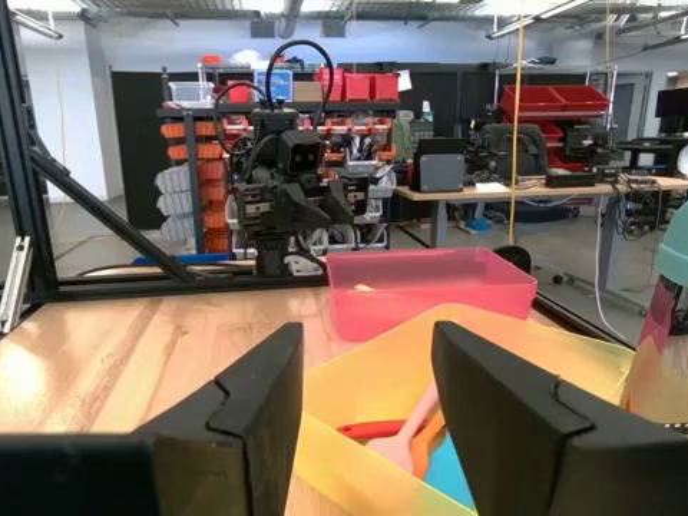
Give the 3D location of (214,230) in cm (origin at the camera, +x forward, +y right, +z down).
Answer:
(271.4, -76.8, -16.4)

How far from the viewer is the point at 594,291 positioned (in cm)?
302.6

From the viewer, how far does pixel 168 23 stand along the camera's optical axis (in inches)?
185.55

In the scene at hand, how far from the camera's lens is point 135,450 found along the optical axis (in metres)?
0.034

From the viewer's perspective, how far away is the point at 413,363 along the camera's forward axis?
45.8 cm

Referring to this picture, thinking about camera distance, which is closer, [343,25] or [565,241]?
[565,241]

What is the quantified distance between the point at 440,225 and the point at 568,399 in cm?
264.9

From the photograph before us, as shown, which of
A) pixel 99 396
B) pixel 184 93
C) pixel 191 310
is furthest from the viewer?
pixel 184 93

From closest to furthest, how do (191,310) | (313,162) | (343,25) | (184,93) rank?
1. (313,162)
2. (191,310)
3. (184,93)
4. (343,25)

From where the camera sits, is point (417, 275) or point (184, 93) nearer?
point (417, 275)

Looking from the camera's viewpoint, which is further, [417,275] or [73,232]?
[73,232]

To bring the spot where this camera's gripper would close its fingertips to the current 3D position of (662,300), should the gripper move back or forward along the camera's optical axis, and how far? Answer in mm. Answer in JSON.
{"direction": "forward", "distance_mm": 136}

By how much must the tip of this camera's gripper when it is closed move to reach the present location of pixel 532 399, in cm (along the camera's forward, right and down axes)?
(-4.1, 2.2, 0.1)

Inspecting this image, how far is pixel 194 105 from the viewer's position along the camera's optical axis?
8.266 ft

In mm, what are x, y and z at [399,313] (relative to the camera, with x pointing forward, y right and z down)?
(562, 65, 66)

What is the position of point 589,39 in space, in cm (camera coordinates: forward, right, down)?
(518.8, 267.3, -238.4)

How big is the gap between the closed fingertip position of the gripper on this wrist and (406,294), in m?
0.451

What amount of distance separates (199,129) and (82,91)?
2.748 metres

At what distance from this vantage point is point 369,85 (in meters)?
2.238

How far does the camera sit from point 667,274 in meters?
0.239

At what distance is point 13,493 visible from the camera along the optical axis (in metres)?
0.035

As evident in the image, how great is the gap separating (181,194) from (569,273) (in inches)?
102.37

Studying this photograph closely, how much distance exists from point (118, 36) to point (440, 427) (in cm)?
543.3

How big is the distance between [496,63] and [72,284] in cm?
509.4

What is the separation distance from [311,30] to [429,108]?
1.493m

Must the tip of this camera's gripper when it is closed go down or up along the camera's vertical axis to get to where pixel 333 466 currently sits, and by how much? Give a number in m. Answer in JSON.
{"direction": "down", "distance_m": 0.118}

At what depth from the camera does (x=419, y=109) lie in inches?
189.21
